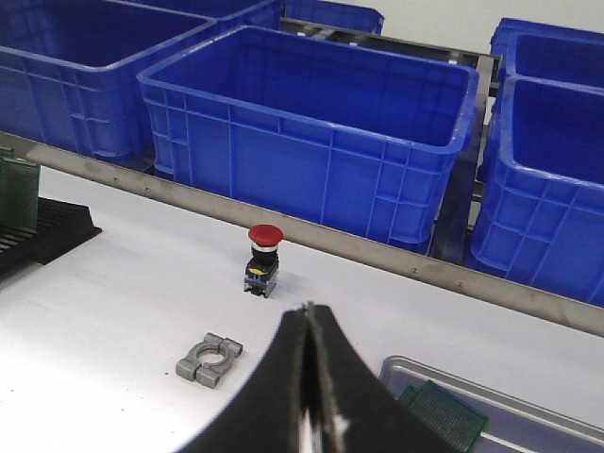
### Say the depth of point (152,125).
about 65.6 cm

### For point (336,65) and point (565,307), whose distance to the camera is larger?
point (336,65)

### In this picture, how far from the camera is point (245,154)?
about 62.2 cm

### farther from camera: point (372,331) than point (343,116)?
no

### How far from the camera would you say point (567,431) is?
about 41.5 cm

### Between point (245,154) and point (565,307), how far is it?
about 43.5 cm

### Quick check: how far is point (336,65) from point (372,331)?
about 50.1 cm

